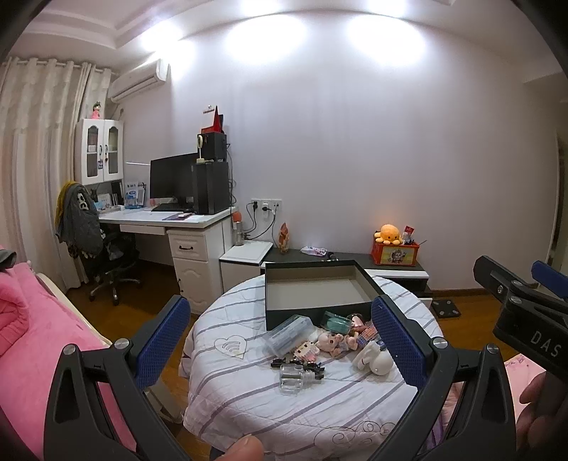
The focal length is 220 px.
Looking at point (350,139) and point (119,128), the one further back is point (119,128).
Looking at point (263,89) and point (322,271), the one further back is point (263,89).
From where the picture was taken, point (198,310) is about 4.8ft away.
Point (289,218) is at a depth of 5.5ft.
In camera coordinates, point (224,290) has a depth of 5.0ft.
